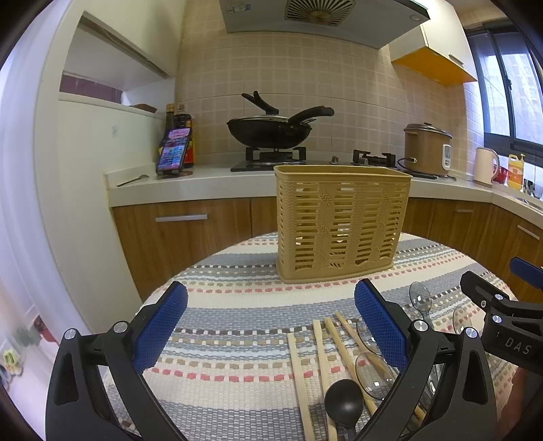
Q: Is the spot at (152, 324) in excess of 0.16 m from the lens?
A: no
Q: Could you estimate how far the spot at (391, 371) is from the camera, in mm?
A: 131 mm
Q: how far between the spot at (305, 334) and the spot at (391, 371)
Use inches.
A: 3.8 in
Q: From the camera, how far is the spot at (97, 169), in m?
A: 0.381 m
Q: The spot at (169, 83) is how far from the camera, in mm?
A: 785 mm
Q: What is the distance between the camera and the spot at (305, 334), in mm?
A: 189 mm
